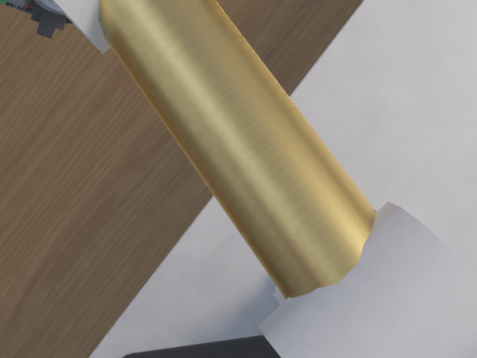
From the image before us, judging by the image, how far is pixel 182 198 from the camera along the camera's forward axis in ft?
5.761

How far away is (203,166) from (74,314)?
1.315 metres

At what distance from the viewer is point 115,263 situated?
175.0cm

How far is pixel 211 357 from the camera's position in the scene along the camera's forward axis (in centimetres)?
106.1

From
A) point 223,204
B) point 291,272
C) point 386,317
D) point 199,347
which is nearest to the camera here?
point 386,317

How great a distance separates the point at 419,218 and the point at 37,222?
0.952m

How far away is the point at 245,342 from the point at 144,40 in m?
0.625

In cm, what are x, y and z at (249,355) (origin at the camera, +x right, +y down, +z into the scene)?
(1.4, 22.9, 106.1)

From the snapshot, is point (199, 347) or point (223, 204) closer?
point (223, 204)

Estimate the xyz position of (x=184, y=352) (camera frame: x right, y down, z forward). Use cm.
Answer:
(-7.0, 22.5, 106.1)

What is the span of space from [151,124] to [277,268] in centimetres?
130.9

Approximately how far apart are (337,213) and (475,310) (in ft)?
0.302

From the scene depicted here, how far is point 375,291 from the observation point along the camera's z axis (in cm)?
44.4

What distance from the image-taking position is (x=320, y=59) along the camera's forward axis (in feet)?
3.566

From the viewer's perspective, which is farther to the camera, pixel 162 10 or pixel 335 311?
pixel 162 10

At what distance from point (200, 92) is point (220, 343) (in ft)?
2.043

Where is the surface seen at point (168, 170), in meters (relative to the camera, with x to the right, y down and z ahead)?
(-0.152, -0.018, 1.759)

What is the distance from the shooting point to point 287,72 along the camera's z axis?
69.58 inches

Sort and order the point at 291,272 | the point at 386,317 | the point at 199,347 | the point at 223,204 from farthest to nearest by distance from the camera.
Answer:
the point at 199,347 > the point at 223,204 > the point at 291,272 > the point at 386,317

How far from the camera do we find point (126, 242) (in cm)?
175.2

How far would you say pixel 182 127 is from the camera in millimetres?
510

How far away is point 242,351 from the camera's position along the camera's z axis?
3.482ft
